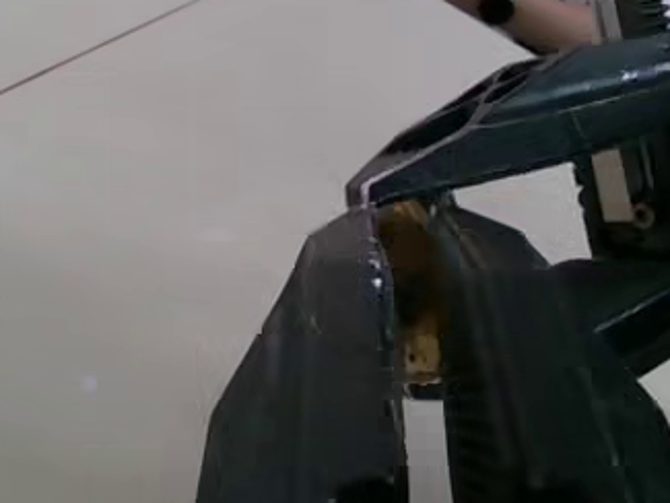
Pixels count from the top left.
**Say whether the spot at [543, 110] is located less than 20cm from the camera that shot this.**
Yep

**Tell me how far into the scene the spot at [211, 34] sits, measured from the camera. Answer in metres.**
0.422

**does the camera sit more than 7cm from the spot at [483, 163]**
Yep

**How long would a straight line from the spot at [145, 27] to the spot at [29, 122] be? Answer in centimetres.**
11.6

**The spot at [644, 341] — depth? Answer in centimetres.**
13.6

